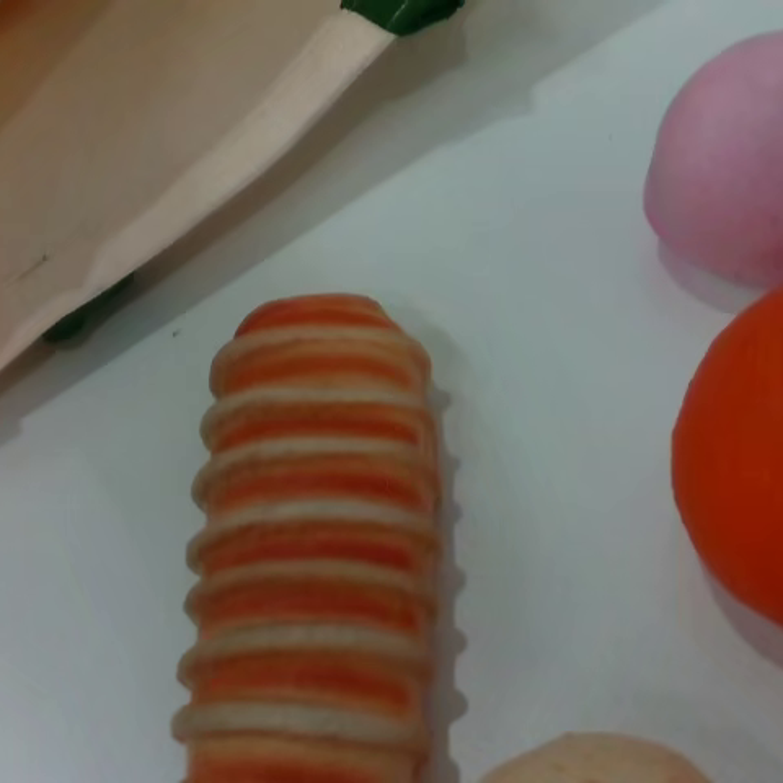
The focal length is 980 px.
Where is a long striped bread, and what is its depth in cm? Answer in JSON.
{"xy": [305, 672], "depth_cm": 21.7}
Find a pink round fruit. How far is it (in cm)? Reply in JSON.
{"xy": [769, 178], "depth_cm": 23.4}
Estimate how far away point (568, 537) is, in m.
0.26
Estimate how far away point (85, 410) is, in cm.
32.6
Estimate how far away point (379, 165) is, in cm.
33.7
